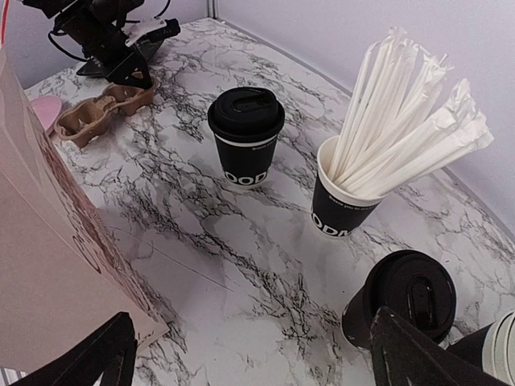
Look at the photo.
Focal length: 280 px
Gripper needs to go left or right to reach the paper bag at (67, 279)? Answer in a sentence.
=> Relative to the gripper, the paper bag is on the left.
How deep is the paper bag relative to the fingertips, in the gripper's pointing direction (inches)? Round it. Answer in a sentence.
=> Only counting the approach direction, the paper bag is forward of the fingertip plane by 1 inch.
